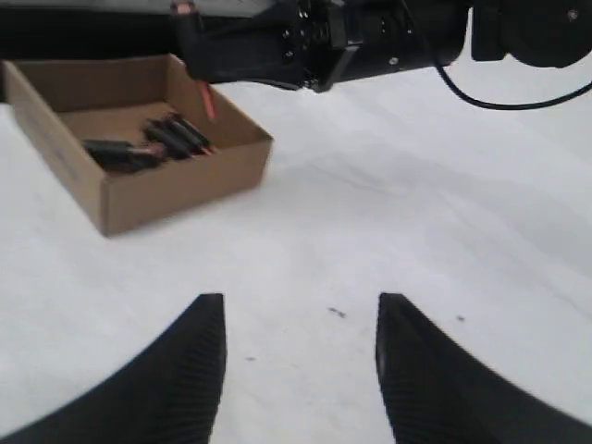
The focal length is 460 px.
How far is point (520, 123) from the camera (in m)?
0.720
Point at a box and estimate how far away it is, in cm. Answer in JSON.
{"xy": [67, 102], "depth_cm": 41.9}
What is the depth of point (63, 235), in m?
0.306
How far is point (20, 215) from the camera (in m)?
0.306
